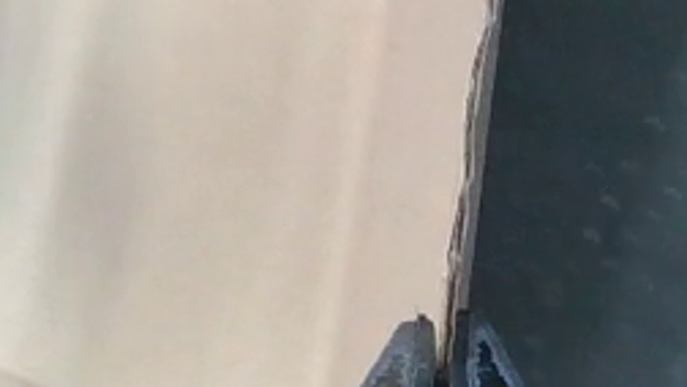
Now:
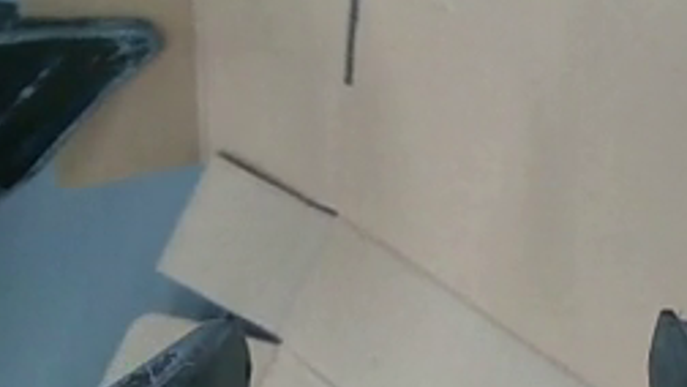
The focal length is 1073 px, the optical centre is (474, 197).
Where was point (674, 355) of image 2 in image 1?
on the gripper
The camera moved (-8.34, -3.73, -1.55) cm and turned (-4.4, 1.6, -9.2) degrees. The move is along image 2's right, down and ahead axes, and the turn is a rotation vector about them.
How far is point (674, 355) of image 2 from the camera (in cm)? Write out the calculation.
Same point in image 1: it moves with the camera, so can't triangulate
Estimated depth: about 13.7 cm
